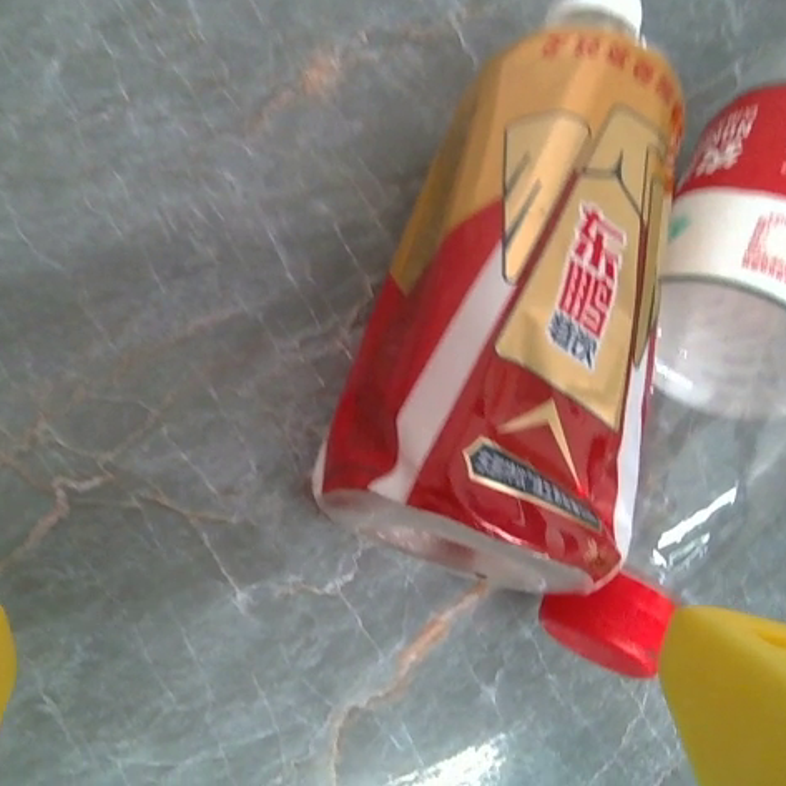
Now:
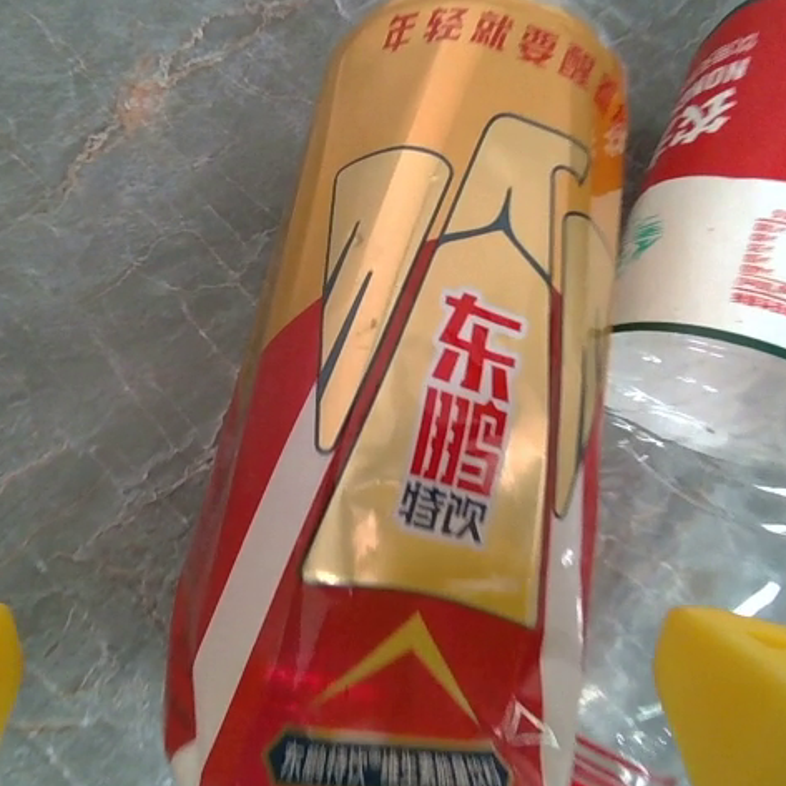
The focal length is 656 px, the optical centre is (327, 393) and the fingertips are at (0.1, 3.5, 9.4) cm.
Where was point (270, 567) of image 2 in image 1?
[471, 345]
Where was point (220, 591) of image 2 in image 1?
[430, 357]
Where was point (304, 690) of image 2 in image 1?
[493, 421]
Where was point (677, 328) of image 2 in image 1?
[703, 279]
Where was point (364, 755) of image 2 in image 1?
[524, 471]
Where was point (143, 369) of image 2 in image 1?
[303, 265]
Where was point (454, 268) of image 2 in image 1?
[588, 191]
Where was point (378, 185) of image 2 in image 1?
[542, 131]
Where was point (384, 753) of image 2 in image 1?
[534, 475]
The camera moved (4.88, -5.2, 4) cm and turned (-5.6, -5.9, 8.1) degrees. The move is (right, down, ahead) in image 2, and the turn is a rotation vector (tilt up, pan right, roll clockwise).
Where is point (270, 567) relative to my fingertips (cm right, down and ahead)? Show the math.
In image 1: (471, 345)
Lens distortion: small
Without the rotation = (471, 345) rotated by (5.6, 5.9, -8.1) degrees = (533, 252)
Disparity in y = 252 - 567 = -315 px
Pixels from centre = 252 - 393 = -141 px
Depth = (focal length * move down - pixels from centre * move ahead) / disparity = (656 * (-5.2) - (-141) * 4) / (-315) = (-3411.2 - (-564)) / (-315) = -2847.2 / (-315) = 9.0 cm
Right of the camera = (x - centre x) * depth / focal length = (270 - 327) * 9.0 / 656 = -0.8 cm
Down from the camera = (y - centre y) * depth / focal length = (567 - 393) * 9.0 / 656 = 2.4 cm
Offset = (right, down, depth) - fingertips = (-0.8, 2.4, 9.0) - (0.1, 3.5, 9.4) = (-0.9, -1.1, -0.4) cm
Between the fingers? maybe
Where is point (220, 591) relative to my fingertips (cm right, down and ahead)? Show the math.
In image 1: (430, 357)
Lens distortion: small
Without the rotation = (430, 357) rotated by (5.6, 5.9, -8.1) degrees = (491, 271)
Disparity in y = 271 - 591 = -320 px
Pixels from centre = 271 - 393 = -122 px
Depth = (focal length * move down - pixels from centre * move ahead) / disparity = (656 * (-5.2) - (-122) * 4) / (-320) = (-3411.2 - (-488)) / (-320) = -2923.2 / (-320) = 9.1 cm
Right of the camera = (x - centre x) * depth / focal length = (220 - 327) * 9.1 / 656 = -1.5 cm
Down from the camera = (y - centre y) * depth / focal length = (591 - 393) * 9.1 / 656 = 2.7 cm
Offset = (right, down, depth) - fingertips = (-1.5, 2.7, 9.1) - (0.1, 3.5, 9.4) = (-1.6, -0.8, -0.3) cm
Between the fingers? yes
